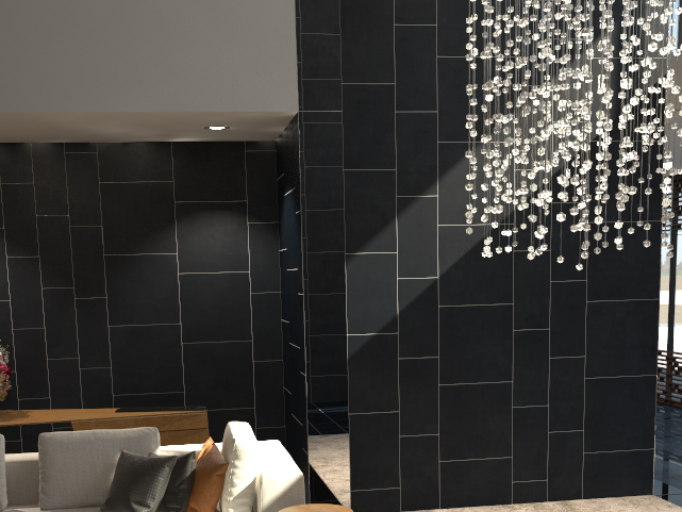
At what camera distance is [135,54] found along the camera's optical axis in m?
6.21

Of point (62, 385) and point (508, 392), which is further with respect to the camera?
point (62, 385)

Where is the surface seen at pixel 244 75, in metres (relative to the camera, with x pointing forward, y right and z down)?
(6.34, -0.64, -1.16)

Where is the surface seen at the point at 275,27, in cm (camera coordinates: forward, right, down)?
(639, -44, -146)

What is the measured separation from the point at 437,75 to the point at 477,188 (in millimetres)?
804

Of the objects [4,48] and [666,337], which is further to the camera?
[666,337]

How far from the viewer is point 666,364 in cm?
686

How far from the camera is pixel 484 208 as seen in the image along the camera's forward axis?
6.00 metres

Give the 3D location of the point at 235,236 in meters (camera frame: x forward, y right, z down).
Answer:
(7.59, -0.86, -0.14)

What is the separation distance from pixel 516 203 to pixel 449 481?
2.01 meters

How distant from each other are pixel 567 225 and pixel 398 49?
1694mm

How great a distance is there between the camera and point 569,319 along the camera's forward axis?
6729 mm

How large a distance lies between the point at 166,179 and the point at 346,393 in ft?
7.80

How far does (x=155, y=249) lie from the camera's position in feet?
24.5

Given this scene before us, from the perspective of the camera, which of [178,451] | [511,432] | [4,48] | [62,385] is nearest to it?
[178,451]

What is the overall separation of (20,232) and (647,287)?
15.7ft

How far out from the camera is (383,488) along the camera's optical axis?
6.44 metres

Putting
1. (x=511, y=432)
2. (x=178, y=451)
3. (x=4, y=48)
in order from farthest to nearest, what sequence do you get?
(x=511, y=432), (x=4, y=48), (x=178, y=451)

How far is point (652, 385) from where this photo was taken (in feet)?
22.4

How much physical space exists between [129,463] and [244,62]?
2794mm

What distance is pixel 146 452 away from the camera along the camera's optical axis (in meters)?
5.24

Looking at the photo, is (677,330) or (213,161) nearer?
(677,330)

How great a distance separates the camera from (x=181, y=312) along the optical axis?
7487 mm
